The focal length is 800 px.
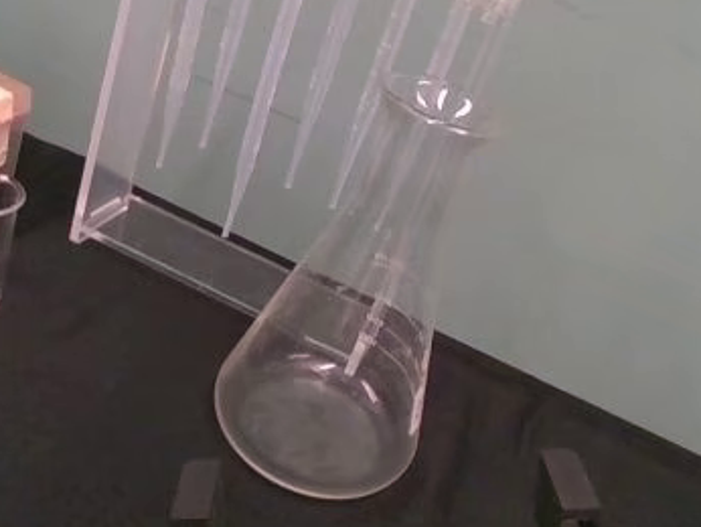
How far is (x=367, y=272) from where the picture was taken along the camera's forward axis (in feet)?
1.018

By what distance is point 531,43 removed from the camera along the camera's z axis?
606mm

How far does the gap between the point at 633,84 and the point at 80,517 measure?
19.63 inches

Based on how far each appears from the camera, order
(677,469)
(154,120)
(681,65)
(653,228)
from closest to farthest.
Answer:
(677,469) → (154,120) → (681,65) → (653,228)

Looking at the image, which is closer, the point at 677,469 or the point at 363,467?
the point at 363,467

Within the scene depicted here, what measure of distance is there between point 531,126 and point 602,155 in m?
0.059

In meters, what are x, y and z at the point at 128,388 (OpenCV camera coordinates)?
(-0.088, 0.049, 0.319)

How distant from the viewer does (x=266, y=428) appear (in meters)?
0.316

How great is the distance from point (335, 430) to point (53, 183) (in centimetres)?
21.2

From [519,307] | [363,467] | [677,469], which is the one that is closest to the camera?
[363,467]

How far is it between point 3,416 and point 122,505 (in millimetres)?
56

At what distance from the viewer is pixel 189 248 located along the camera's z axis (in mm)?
406

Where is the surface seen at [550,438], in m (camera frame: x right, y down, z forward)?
(0.092, 0.081, 0.378)

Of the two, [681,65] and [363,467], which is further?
[681,65]

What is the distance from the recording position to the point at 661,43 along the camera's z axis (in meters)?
0.578

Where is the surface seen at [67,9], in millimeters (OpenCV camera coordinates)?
(-262, -236, 717)

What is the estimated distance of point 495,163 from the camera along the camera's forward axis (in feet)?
2.153

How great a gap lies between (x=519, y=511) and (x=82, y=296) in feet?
0.684

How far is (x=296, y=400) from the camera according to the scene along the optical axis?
332 millimetres

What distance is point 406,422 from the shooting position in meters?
0.322

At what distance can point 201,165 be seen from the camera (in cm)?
68.1

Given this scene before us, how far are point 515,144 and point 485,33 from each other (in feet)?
1.064

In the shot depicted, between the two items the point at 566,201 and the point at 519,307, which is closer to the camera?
the point at 566,201
